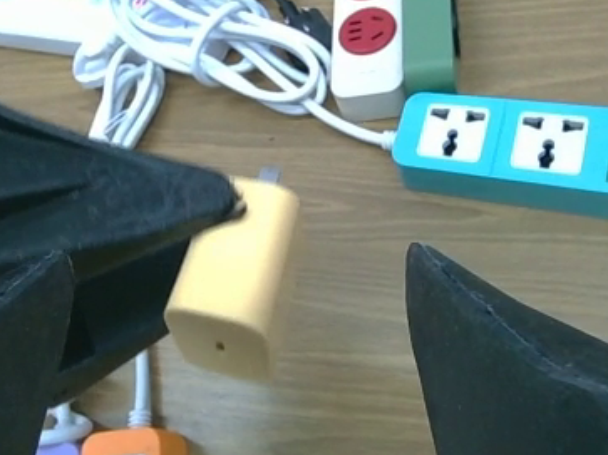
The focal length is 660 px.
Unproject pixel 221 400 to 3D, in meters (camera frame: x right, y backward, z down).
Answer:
(-0.047, -0.380, 0.098)

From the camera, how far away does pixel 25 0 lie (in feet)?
1.77

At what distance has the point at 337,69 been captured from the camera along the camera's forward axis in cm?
41.1

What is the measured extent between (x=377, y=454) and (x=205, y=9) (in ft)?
0.97

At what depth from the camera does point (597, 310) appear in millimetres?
340

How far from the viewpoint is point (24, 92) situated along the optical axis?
21.18 inches

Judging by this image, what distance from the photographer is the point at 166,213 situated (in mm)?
171

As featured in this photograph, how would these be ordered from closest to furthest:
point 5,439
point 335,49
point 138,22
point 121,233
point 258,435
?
point 5,439
point 121,233
point 258,435
point 335,49
point 138,22

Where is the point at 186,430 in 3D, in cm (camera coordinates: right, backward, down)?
(-6.7, -37.9, 11.5)

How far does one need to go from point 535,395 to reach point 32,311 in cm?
9.0

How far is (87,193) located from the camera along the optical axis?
173mm

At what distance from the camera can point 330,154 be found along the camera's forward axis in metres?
0.42

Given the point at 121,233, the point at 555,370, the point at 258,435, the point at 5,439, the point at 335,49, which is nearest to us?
the point at 555,370

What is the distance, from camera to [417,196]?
39.3cm

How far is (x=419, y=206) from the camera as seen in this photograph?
1.279 ft

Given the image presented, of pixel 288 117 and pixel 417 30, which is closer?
pixel 417 30

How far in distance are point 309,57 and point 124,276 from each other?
0.25 m

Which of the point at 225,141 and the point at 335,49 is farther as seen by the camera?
the point at 225,141

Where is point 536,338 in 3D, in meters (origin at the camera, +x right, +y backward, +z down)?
(0.032, -0.096, 0.015)

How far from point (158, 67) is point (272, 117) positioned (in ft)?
0.33

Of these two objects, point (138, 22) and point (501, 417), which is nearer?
point (501, 417)

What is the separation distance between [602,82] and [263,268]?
0.973 ft

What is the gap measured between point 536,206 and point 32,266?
29.7 centimetres
